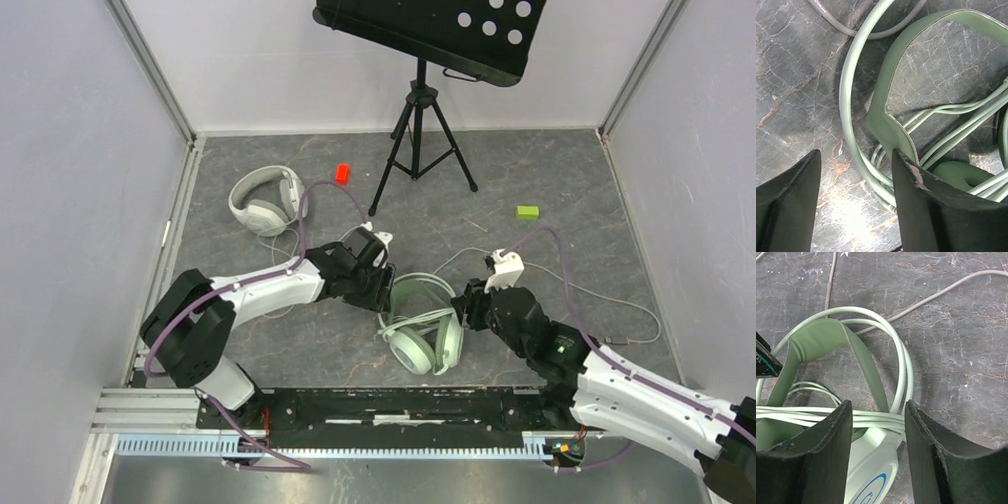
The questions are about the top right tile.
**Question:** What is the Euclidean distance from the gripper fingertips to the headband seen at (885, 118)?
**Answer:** 34 millimeters.

